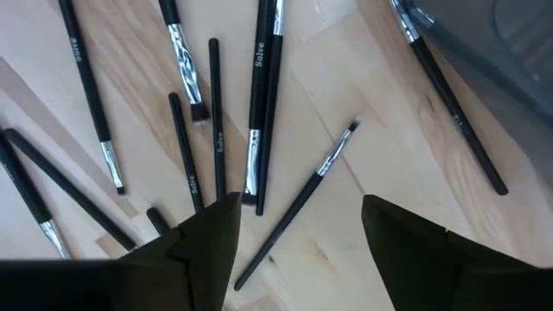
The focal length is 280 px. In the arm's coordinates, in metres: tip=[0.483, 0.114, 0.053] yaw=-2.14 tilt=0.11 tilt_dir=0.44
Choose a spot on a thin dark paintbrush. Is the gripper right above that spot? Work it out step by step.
Thin dark paintbrush: at (309, 187)
Going straight down, the gripper lands at: (303, 158)
Error right in the picture ≈ 0.005 m
Error up in the picture ≈ -0.018 m
Picture right, in the arm's axes = (cos(yaw), sin(yaw)) = (cos(-2.14), sin(-2.14)) = (-0.539, -0.842)
Picture up, in the arm's axes = (-sin(yaw), cos(yaw)) = (0.842, -0.539)
Move = error right × picture right + error up × picture up = 0.005 × (-0.539, -0.842) + (-0.018) × (0.842, -0.539) = (-0.018, 0.005) m
Target = tip + move = (0.483, 0.114) + (-0.018, 0.005) = (0.465, 0.119) m
Distance to move = √((-0.018)² + 0.005²) = 0.019 m
Lined up (within 0.02 m)? 0.019 < 0.02, so yes
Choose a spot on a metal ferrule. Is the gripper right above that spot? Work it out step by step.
Metal ferrule: at (187, 68)
Going straight down, the gripper lands at: (303, 158)
Error right in the picture ≈ -0.064 m
Error up in the picture ≈ 0.050 m
Picture right, in the arm's axes = (cos(yaw), sin(yaw)) = (cos(-2.14), sin(-2.14)) = (-0.539, -0.842)
Picture up, in the arm's axes = (-sin(yaw), cos(yaw)) = (0.842, -0.539)
Move = error right × picture right + error up × picture up = -0.064 × (-0.539, -0.842) + 0.050 × (0.842, -0.539) = (0.077, 0.027) m
Target = tip + move = (0.483, 0.114) + (0.077, 0.027) = (0.560, 0.141) m
Distance to move = √(0.077² + 0.027²) = 0.082 m
Lined up (within 0.02 m)? 0.082 ≥ 0.02, so no
